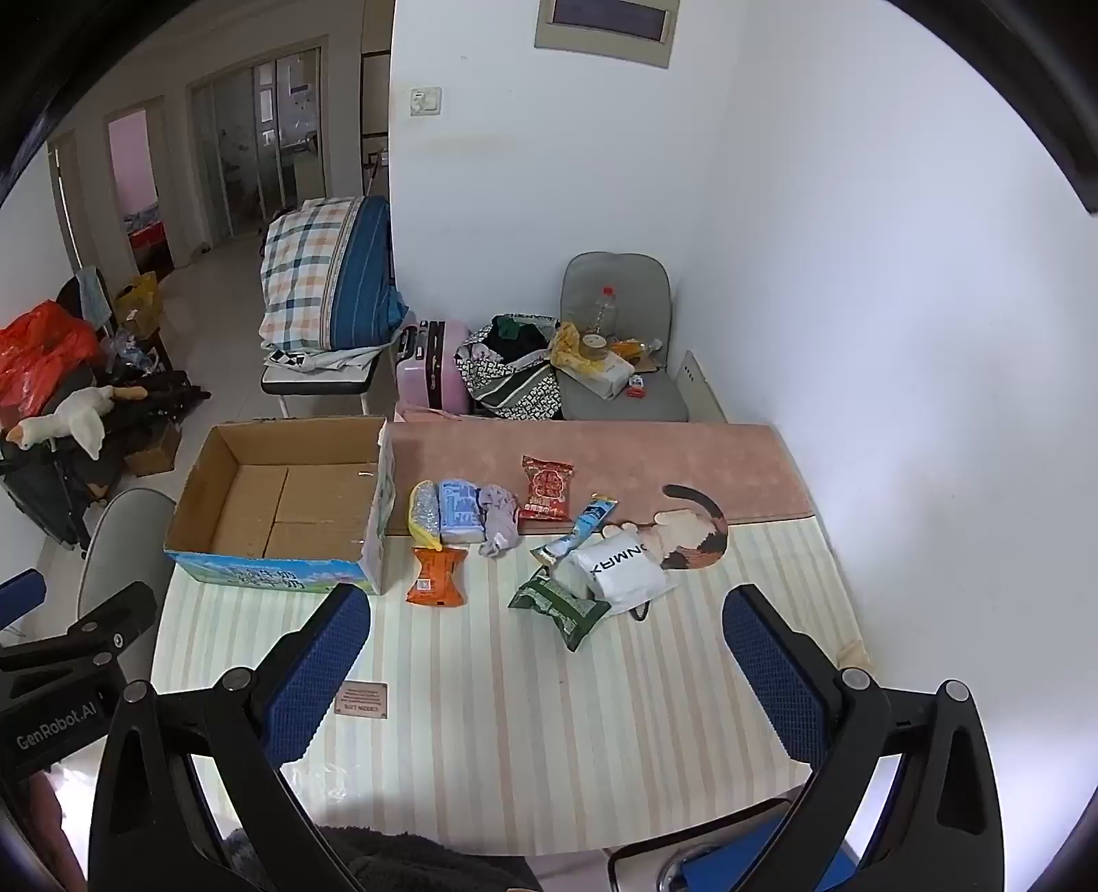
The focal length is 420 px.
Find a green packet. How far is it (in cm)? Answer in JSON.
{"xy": [561, 608], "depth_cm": 52.4}
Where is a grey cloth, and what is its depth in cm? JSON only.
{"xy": [500, 525], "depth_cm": 61.0}
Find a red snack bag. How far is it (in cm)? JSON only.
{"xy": [545, 489], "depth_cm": 67.3}
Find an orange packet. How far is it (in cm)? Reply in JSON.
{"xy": [436, 577], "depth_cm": 54.1}
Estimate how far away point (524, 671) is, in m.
0.512
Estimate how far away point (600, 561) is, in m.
0.579
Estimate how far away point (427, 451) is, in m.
0.726
